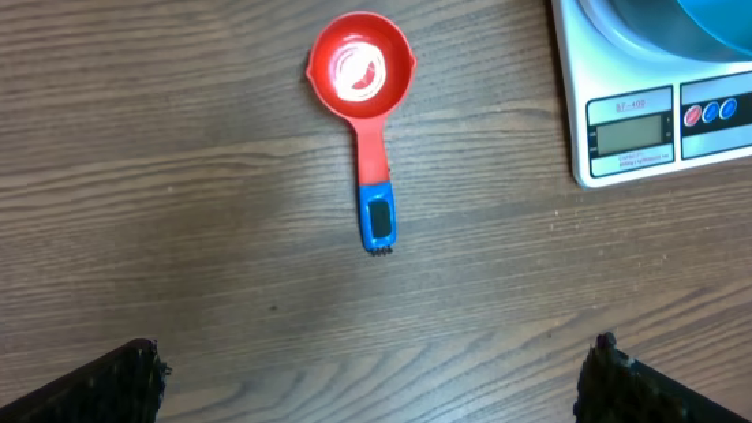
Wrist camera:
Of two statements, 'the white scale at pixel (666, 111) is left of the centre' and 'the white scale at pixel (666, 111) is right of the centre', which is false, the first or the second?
The first
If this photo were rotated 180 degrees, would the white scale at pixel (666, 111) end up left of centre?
Yes
